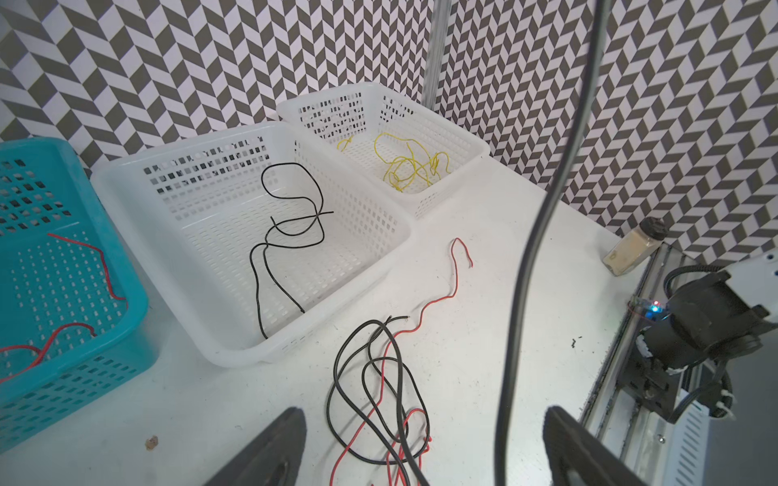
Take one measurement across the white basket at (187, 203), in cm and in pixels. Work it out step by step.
Physical size: about 27.8 cm
Opposite edges: (154, 284), (336, 154)
Size in pixels = sqrt((336 - 154)^2 + (284 - 154)^2) = 224 px
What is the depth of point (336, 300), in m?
0.296
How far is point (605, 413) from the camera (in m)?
0.361
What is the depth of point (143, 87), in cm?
42.0
